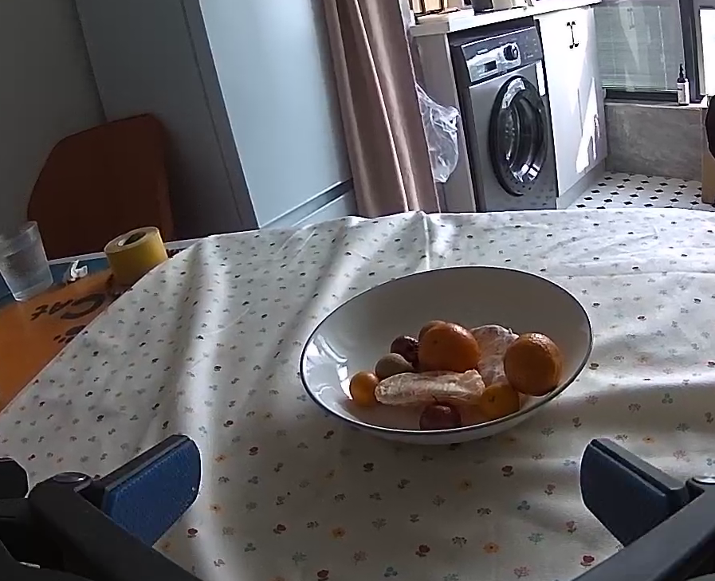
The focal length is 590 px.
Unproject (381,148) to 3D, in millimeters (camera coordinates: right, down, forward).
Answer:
(59, -358, 1473)

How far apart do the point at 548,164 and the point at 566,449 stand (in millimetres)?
2113

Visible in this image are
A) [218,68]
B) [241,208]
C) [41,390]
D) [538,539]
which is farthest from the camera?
[241,208]

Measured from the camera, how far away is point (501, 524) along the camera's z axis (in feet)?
1.004

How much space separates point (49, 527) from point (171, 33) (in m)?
1.295

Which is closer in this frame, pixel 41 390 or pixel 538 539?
pixel 538 539

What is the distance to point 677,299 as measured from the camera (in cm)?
45.1

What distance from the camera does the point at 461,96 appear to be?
177.4cm

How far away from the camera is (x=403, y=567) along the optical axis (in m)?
0.295

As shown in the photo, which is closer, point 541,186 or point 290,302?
point 290,302

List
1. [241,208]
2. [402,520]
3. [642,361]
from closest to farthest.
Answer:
[402,520]
[642,361]
[241,208]

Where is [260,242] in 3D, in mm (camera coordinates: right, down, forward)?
(-128, -63, 776)

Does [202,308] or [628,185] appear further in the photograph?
[628,185]

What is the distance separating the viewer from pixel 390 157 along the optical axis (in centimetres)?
147.7

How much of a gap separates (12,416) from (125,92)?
1.096 metres

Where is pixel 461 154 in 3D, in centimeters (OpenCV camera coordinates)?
(32.8, -43.6, 184.7)

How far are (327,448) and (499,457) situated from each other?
11.7 cm

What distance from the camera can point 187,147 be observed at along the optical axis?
1.300 metres

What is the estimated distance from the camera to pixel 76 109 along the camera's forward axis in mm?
1434

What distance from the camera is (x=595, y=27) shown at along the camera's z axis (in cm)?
254.4

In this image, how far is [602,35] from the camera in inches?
105.47

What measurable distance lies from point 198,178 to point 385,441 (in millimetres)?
1069

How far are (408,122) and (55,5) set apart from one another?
3.337 ft
